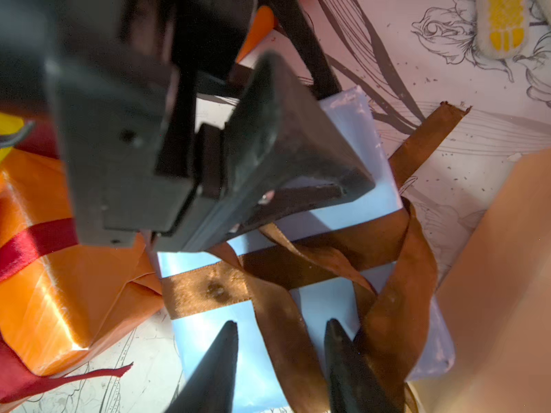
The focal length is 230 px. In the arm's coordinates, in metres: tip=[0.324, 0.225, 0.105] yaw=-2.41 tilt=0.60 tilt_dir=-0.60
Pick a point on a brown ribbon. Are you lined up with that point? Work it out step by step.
Brown ribbon: pixel (257, 276)
Where the gripper would land if lowered straight down: (285, 323)
Offset right in the image ≈ -0.015 m
Offset up in the image ≈ 0.020 m
Image right, in the arm's axes = (cos(yaw), sin(yaw)) = (cos(-2.41), sin(-2.41)) = (-0.744, -0.668)
Image up, in the arm's axes = (-sin(yaw), cos(yaw)) = (0.668, -0.744)
Move = offset right * image right + offset up * image up = -0.015 * (-0.744, -0.668) + 0.020 * (0.668, -0.744) = (0.025, -0.005) m
Target = tip + move = (0.324, 0.225) + (0.025, -0.005) = (0.349, 0.220) m
Length of the move = sqrt(0.025^2 + (-0.005)^2) = 0.025 m
Lined up (within 0.02 m)? 0.025 >= 0.02, so no
